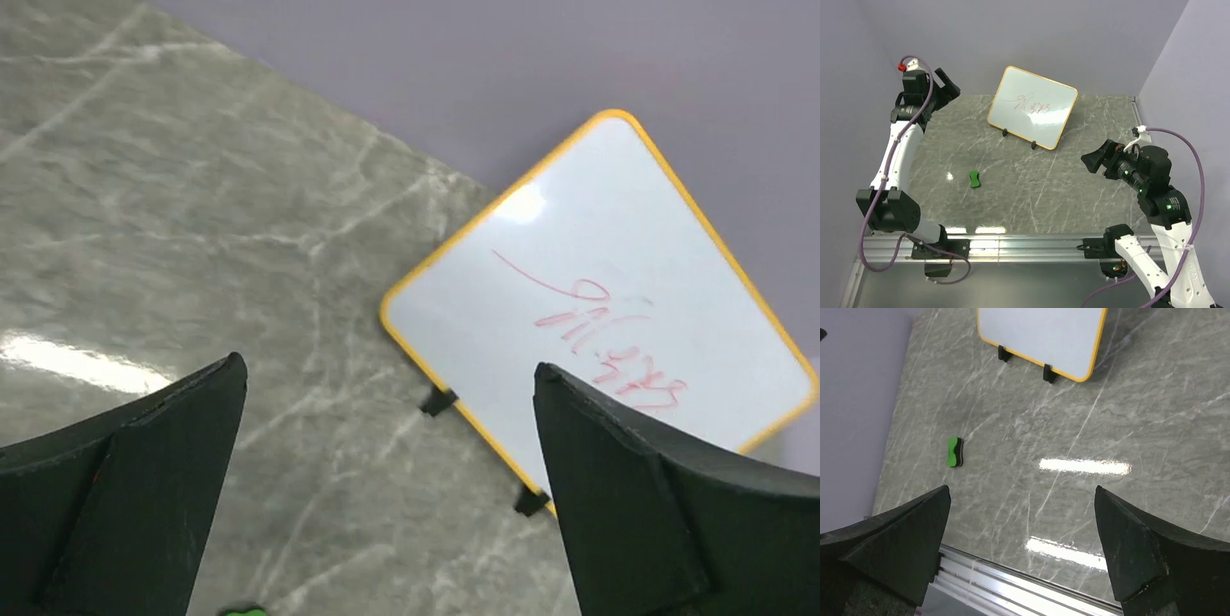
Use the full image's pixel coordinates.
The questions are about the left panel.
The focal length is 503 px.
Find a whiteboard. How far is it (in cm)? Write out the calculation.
Location: (600, 302)
Endpoints: (474, 429), (723, 244)
Apparent size = sqrt((723 - 474)^2 + (429 - 244)^2) = 310 px
Real size ≈ 28.0 cm
Depth = focal length * real size / apparent size = 503 * 28.0 / 310 = 45.4 cm
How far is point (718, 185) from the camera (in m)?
0.494
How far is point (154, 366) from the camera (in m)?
0.386
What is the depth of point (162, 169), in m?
0.414
